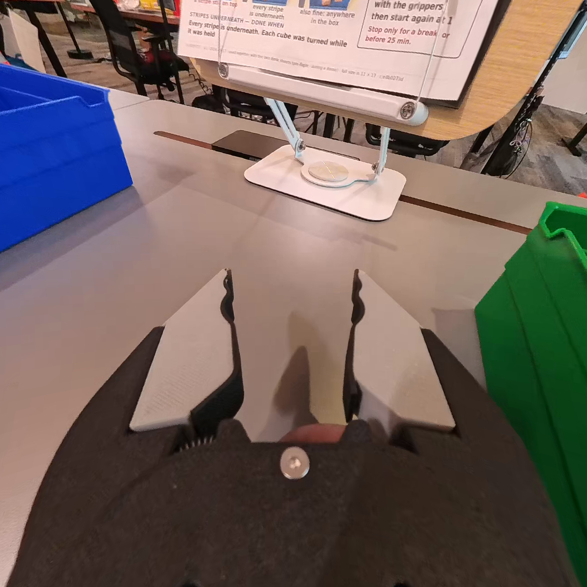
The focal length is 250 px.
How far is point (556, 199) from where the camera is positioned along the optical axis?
39.6cm

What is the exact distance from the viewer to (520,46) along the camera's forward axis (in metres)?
0.176

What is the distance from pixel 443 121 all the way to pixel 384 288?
0.152 metres

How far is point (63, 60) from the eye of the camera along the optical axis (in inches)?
154.38

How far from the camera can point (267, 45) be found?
0.234 meters

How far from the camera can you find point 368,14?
200 mm

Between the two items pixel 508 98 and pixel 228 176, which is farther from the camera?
pixel 228 176

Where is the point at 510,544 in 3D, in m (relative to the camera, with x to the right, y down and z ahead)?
(0.036, 0.041, 0.040)

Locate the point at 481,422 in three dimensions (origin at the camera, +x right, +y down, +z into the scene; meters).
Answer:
(0.047, 0.032, 0.061)

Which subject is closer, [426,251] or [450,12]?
[450,12]

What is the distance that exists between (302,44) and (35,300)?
1.065 ft

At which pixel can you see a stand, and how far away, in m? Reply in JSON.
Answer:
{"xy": [324, 187], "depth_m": 0.364}

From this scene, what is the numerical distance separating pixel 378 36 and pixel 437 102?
0.072 m

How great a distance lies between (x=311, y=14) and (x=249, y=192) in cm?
18.4

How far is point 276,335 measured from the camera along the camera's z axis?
0.666 ft

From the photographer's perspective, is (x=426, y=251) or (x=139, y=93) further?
(x=139, y=93)

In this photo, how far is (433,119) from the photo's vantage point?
0.706 ft

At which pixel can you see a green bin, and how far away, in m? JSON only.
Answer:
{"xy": [540, 349], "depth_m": 0.142}

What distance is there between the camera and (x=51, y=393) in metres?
0.163
